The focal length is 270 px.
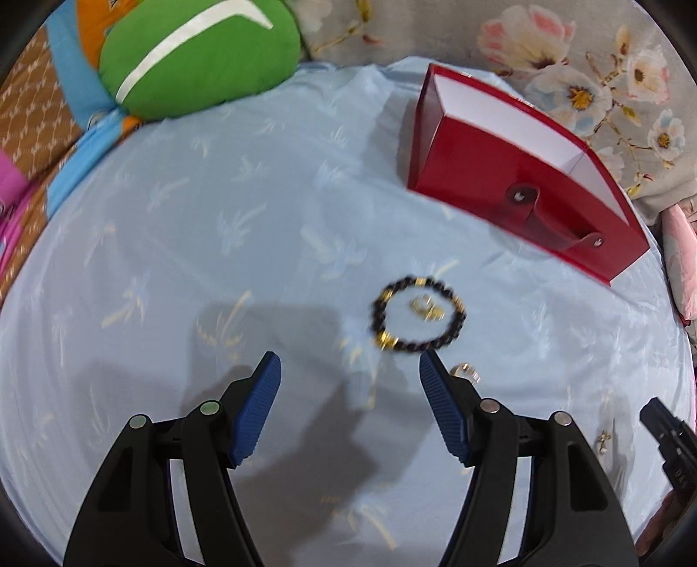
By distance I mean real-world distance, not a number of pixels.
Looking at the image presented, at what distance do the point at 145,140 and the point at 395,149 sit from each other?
1.118 feet

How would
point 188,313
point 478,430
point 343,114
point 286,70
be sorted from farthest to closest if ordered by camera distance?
point 286,70, point 343,114, point 188,313, point 478,430

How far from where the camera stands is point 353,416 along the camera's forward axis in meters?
0.138

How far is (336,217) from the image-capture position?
212 millimetres

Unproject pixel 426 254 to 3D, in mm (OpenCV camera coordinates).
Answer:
(62, -23, 206)

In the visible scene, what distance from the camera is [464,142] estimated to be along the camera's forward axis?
0.590 ft

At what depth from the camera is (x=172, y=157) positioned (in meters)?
0.237

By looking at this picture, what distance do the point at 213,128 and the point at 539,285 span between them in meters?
0.415

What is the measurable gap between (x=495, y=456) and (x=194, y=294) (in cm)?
18.3

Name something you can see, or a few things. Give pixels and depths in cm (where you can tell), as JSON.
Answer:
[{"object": "black bead bracelet", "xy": [377, 312]}, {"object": "small ring", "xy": [465, 371]}, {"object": "pale blue cloth", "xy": [218, 218], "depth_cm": 19.7}, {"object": "green cushion", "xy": [196, 56]}, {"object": "red box", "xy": [522, 182], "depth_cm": 18.9}]

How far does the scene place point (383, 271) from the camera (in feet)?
0.628

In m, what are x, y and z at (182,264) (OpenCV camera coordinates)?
(-0.122, -0.014, 0.171)

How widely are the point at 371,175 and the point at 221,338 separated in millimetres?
198

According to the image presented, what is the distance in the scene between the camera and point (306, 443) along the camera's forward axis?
127 mm

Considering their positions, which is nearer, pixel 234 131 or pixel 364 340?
pixel 364 340

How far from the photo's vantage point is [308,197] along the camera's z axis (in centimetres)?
22.0

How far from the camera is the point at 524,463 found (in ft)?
0.413

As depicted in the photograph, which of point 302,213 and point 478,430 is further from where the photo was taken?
point 302,213
